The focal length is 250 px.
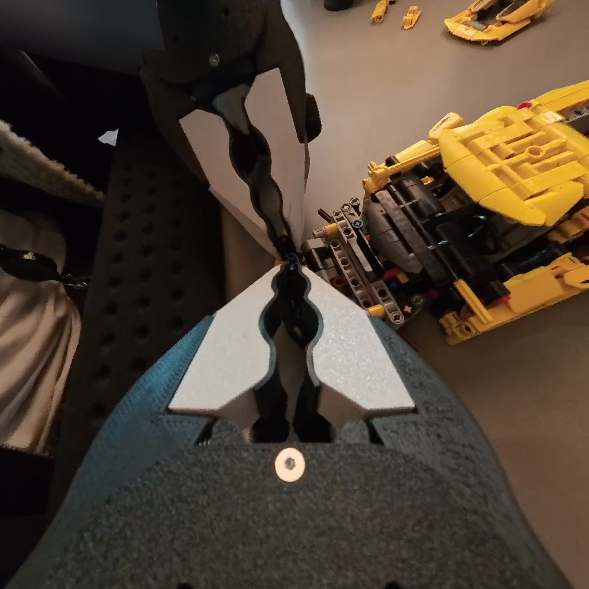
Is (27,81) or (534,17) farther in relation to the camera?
(534,17)

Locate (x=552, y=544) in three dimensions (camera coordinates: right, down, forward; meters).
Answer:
(0.117, 0.113, 0.111)

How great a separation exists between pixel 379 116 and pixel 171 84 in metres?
0.196

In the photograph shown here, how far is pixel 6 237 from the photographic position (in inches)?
8.50

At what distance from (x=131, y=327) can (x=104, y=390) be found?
3.9 centimetres

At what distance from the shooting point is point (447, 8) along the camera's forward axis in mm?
312

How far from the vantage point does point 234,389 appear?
0.225 ft

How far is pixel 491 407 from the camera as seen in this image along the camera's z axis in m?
0.136

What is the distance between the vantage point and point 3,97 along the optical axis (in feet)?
0.649

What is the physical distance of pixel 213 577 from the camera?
3.7 cm

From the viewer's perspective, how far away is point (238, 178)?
15.1 centimetres

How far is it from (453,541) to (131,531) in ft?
0.175

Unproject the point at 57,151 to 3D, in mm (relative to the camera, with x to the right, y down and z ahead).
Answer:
(-222, -134, 232)

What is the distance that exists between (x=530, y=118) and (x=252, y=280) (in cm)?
17.6

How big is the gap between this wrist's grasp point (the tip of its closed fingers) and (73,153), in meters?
0.265

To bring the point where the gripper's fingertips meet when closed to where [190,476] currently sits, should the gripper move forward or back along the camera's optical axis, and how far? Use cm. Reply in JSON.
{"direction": "back", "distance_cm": 10.4}

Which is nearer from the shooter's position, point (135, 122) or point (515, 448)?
point (515, 448)

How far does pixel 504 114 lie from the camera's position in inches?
4.91

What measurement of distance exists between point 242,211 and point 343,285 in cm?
7.8

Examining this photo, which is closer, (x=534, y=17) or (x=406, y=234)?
(x=406, y=234)

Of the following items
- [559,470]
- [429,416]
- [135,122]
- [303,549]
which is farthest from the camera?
[135,122]

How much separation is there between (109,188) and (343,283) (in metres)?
0.230

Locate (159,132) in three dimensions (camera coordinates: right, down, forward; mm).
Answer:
(-137, -163, 250)

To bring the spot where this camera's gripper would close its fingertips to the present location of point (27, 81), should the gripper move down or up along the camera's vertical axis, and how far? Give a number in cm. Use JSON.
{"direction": "up", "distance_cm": 16.2}

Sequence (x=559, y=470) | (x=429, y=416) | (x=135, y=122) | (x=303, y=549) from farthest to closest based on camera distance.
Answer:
(x=135, y=122) → (x=559, y=470) → (x=429, y=416) → (x=303, y=549)

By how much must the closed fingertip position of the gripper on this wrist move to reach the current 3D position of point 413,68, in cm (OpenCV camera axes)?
(13.2, -23.2, 11.8)

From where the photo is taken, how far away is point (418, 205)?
0.132 meters
